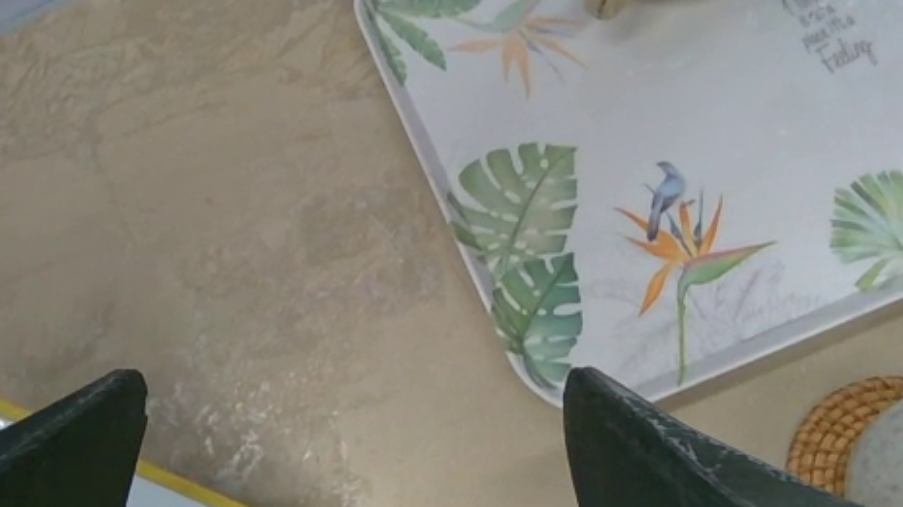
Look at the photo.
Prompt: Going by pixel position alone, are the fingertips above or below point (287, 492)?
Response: Above.

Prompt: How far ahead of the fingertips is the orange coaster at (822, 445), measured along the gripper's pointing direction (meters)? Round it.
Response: Approximately 0.09 m.

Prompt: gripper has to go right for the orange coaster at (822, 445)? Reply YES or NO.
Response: YES.

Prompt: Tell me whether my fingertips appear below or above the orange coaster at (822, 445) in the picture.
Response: Above.

